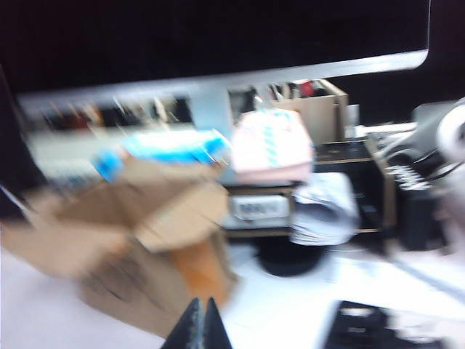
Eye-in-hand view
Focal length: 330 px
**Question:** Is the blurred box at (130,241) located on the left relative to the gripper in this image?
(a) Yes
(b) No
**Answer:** a

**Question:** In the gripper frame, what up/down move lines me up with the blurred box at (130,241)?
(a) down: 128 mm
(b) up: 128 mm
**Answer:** a

